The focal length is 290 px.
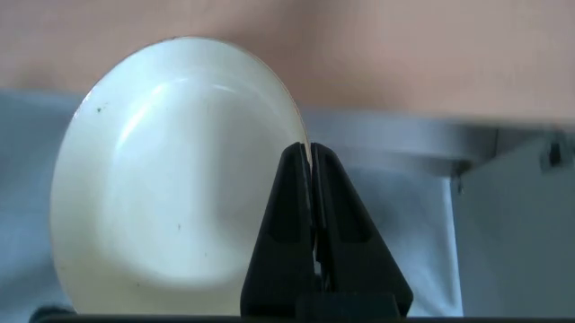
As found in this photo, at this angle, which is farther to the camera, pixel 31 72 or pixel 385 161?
pixel 385 161

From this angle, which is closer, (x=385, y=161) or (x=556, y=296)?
(x=556, y=296)

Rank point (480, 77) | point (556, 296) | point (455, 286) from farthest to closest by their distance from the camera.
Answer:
point (455, 286) > point (556, 296) > point (480, 77)

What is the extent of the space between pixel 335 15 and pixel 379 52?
0.049 metres

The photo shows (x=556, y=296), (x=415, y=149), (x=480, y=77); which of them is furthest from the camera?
(x=415, y=149)

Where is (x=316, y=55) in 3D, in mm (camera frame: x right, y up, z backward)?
(25, 86, -241)

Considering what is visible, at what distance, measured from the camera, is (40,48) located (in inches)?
15.16

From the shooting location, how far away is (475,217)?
560 millimetres

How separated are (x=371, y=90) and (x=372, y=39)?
0.131ft

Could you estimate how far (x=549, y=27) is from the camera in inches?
7.34

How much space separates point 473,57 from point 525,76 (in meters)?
0.032

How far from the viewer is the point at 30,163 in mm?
584

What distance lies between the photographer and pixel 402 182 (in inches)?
35.74

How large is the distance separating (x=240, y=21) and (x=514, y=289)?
472 mm

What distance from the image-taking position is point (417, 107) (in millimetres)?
209

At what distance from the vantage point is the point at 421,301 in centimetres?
83.8

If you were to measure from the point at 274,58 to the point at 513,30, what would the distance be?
0.170 meters

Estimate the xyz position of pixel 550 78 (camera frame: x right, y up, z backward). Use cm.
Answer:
(16.4, 5.2, -18.3)

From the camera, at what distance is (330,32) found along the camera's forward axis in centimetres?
23.8

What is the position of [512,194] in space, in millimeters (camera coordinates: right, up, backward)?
(301, -44, -390)

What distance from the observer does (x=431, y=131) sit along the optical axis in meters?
0.543

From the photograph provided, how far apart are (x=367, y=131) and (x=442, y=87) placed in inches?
15.18

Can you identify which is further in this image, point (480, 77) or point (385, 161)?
point (385, 161)
